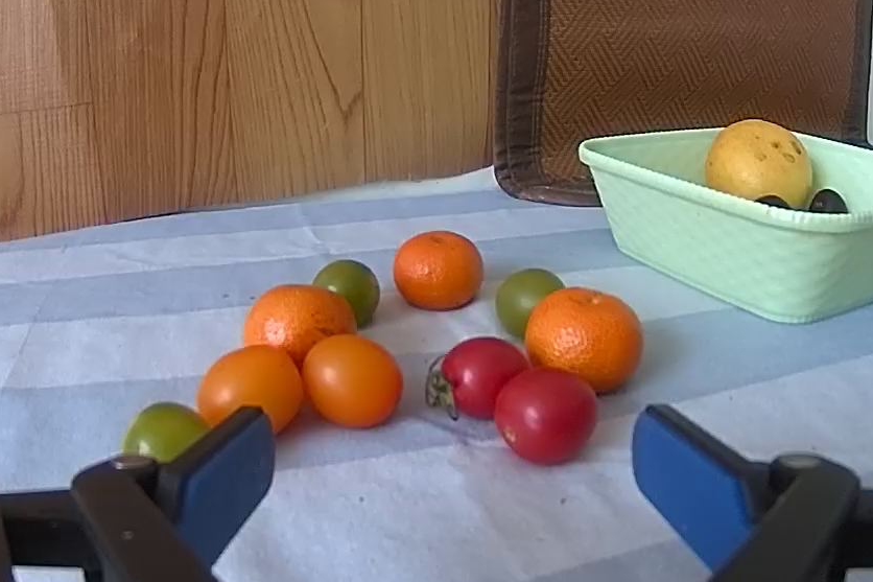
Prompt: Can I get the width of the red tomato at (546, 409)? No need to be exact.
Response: Roughly 30 millimeters.

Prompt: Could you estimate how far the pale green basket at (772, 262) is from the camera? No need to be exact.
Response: I'd estimate 304 millimeters.

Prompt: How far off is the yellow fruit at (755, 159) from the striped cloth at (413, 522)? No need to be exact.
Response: I get 298 millimeters.

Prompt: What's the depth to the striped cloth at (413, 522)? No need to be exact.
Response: Roughly 203 millimeters from the viewpoint.

